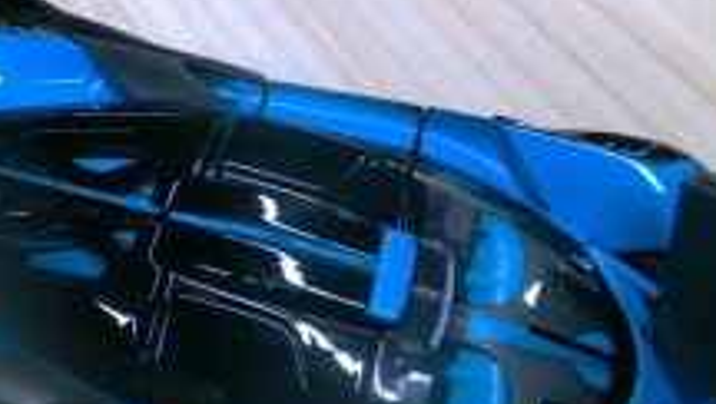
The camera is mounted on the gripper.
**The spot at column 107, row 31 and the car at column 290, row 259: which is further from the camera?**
spot at column 107, row 31

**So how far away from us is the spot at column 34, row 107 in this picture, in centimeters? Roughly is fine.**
10

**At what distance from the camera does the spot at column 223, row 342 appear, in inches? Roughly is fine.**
3

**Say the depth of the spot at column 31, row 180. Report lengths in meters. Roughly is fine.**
0.09

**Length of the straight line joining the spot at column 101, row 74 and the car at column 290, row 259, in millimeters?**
44

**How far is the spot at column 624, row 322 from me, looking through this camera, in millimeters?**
100

